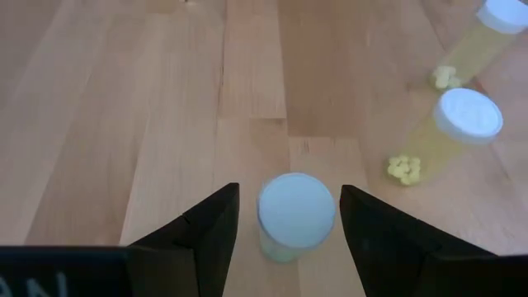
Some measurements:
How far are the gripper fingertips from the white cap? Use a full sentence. From the fingertips, the distance to the white cap comes to 0.02 m.
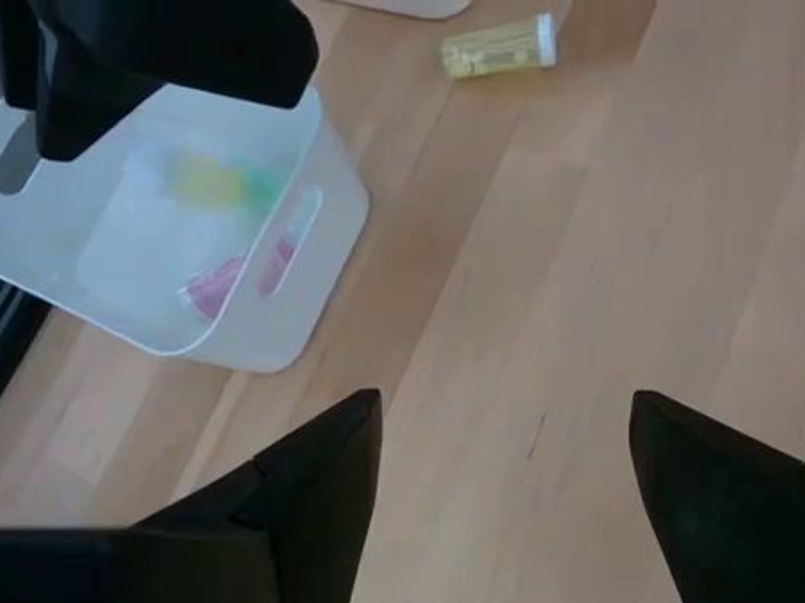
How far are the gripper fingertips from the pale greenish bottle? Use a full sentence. From the fingertips, the distance to the pale greenish bottle comes to 0.28 m.
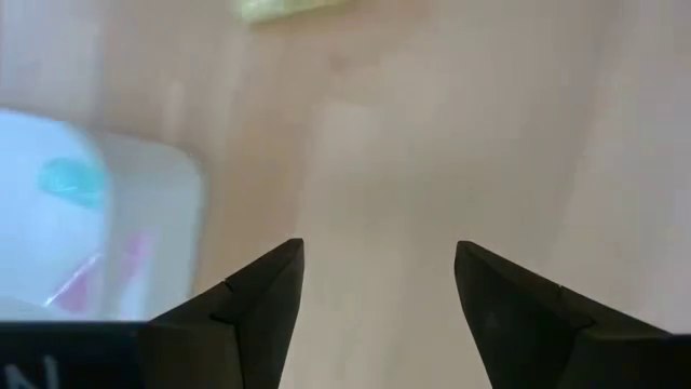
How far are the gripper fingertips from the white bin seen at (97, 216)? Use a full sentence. From the fingertips, the distance to the white bin seen at (97, 216) comes to 0.20 m.
